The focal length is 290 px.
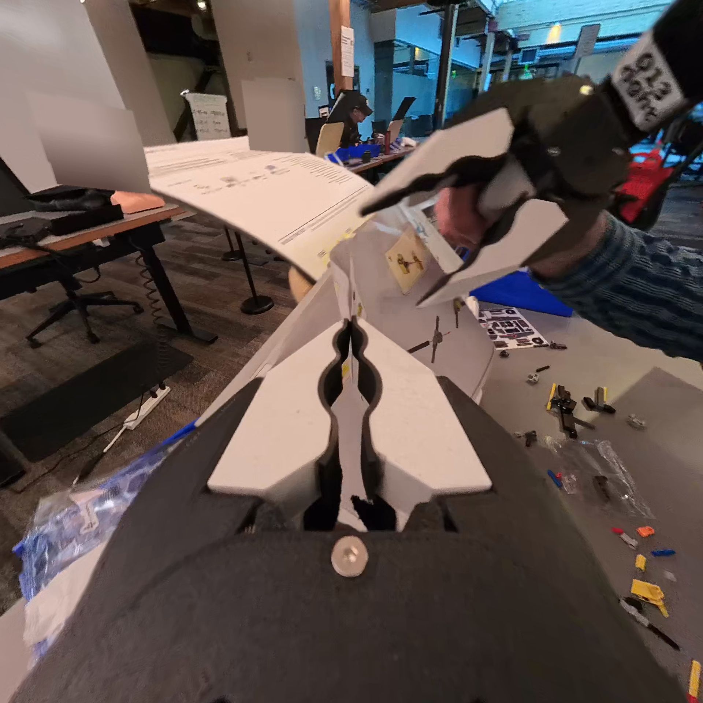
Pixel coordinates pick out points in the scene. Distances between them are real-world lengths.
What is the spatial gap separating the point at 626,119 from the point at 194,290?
2.824 m

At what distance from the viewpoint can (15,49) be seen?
2.692 m

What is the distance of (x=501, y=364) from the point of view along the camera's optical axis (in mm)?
603

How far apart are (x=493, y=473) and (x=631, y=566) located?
0.448 metres

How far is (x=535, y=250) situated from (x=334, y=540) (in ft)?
0.621

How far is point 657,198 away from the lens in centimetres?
172.1

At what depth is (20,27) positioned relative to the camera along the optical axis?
8.804ft

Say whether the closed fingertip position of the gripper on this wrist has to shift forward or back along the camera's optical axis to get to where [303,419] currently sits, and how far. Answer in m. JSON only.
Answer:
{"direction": "back", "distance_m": 0.072}

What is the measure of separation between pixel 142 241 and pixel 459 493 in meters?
1.707

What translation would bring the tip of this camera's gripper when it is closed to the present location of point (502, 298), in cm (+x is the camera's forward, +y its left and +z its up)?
(61.5, -39.3, 12.3)

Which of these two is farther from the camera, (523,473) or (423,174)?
(423,174)

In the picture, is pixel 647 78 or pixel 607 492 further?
pixel 607 492

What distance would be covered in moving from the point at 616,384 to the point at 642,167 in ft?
6.387

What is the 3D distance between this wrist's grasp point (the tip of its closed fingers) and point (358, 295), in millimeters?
18

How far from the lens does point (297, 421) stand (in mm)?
79

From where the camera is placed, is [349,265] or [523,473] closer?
[523,473]

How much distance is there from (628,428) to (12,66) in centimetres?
500.4

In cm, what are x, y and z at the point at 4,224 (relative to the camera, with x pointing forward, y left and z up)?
(128.8, 151.4, 55.4)

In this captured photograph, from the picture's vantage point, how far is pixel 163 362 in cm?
176.7

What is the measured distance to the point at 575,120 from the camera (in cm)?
17.2

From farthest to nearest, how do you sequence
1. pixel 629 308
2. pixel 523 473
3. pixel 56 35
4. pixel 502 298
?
pixel 56 35
pixel 502 298
pixel 629 308
pixel 523 473

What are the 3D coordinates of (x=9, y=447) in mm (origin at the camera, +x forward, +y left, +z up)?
(1338, 1552, -436)

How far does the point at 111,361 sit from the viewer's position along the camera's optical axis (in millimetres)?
1801

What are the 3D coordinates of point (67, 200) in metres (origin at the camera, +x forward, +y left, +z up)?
(1.393, 1.339, 0.711)

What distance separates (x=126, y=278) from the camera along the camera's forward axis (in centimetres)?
279.7

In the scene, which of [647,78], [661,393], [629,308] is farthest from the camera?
[661,393]

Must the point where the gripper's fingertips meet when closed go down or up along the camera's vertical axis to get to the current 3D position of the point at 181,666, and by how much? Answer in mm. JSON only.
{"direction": "down", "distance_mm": 57}
